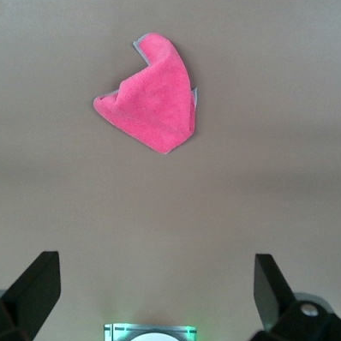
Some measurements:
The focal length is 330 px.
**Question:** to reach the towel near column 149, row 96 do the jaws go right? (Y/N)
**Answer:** N

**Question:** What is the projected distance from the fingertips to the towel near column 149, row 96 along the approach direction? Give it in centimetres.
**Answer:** 37.8

